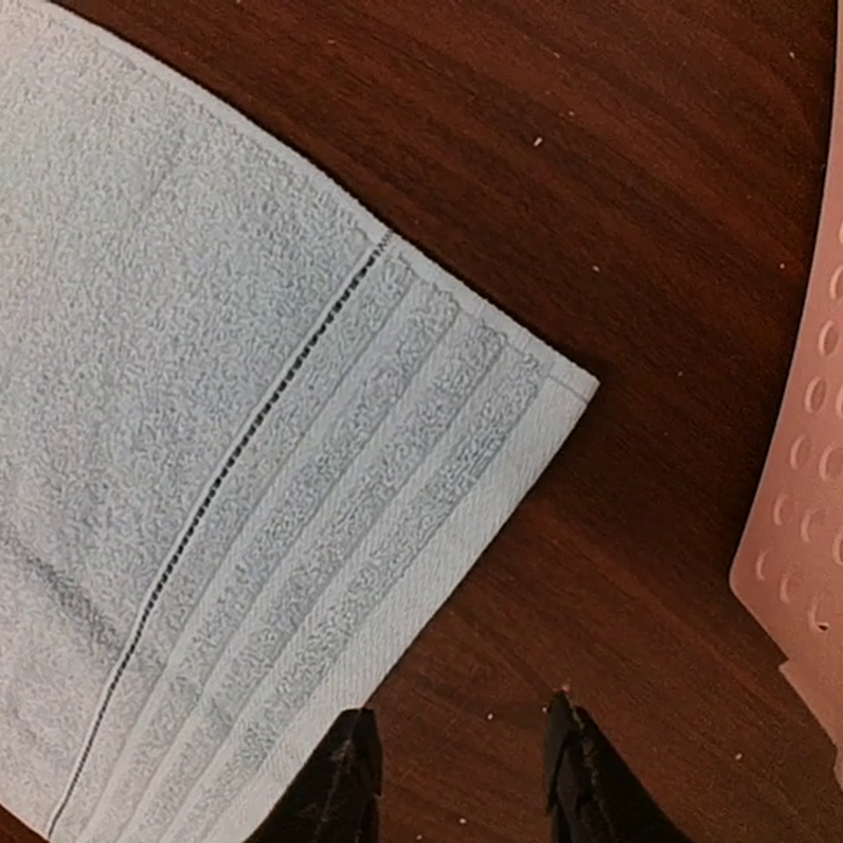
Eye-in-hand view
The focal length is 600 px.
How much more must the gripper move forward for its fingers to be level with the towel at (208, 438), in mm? Approx. 80 millimetres.
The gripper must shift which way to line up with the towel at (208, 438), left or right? Going by the photo, left.
